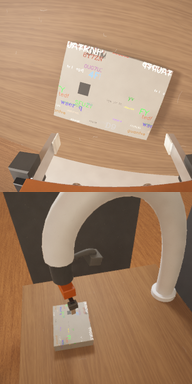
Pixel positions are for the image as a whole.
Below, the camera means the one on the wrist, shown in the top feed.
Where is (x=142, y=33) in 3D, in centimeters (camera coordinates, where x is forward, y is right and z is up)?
(22.5, 6.8, 9.3)

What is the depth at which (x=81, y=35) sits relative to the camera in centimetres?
23.7

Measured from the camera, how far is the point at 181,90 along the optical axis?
0.243 m

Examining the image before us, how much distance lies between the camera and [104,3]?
0.715ft

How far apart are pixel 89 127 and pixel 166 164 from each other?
0.176 meters

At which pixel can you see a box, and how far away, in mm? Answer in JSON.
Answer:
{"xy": [110, 90], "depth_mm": 228}

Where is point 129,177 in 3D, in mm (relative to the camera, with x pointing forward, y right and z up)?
(724, 158, -400)

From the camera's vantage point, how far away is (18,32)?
24.7cm

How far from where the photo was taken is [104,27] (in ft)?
0.754

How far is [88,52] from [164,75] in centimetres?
10.8

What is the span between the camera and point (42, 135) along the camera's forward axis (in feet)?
0.996

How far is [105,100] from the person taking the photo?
23.3 cm

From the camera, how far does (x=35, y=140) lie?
31.0 centimetres
